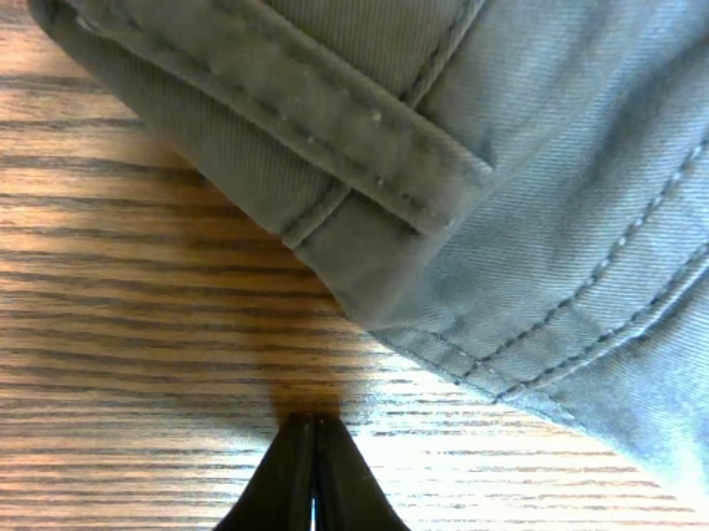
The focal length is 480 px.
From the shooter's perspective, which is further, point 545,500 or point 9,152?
point 545,500

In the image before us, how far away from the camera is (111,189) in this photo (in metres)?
0.075

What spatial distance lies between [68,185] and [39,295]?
2.2 centimetres

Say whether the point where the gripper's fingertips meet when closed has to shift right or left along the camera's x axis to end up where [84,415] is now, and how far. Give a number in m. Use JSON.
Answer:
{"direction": "left", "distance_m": 0.044}

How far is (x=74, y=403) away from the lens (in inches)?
3.49

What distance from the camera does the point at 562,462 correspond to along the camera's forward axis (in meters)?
0.104

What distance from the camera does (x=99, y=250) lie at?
7.9 centimetres

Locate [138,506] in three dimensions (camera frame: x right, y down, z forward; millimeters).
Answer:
(-47, 52, 99)

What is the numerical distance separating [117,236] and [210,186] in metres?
0.018

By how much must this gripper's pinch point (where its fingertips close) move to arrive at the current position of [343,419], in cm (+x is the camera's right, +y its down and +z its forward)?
(0.6, -0.3, 0.1)

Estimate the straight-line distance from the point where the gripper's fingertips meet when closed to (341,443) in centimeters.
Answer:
1.9

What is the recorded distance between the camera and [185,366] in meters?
0.088

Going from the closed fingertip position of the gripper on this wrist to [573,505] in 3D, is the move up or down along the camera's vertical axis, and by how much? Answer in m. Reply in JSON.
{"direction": "down", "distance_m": 0.019}

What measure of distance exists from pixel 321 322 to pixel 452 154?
4.5cm

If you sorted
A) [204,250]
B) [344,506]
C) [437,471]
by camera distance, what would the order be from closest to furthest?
[344,506] → [204,250] → [437,471]

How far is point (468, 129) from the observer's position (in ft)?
0.169

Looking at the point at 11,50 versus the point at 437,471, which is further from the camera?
the point at 437,471

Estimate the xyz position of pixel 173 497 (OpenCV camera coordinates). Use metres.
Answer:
(-0.039, 0.050, 0.099)

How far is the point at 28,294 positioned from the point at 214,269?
3.4cm

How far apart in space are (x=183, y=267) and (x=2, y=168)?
1.28 inches

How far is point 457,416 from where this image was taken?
9.8 cm

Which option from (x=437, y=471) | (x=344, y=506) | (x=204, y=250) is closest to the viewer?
(x=344, y=506)

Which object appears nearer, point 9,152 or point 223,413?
point 9,152

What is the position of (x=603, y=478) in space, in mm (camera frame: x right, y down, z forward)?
(54, 46, 107)

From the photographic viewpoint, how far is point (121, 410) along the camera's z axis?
9.0cm

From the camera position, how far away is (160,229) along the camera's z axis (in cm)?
7.8
